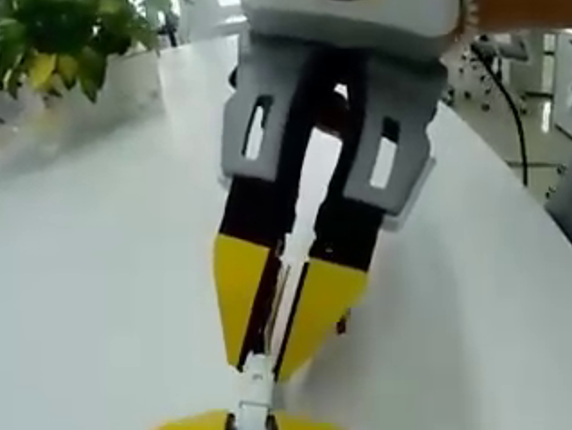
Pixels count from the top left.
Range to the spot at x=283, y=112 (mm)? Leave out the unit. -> 140
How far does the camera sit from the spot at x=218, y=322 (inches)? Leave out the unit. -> 8.4
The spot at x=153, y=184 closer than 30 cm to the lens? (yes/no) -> No.
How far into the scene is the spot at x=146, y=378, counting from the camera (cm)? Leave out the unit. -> 18.2
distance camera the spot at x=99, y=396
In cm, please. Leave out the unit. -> 17.3
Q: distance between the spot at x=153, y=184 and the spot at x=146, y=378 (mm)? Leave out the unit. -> 243
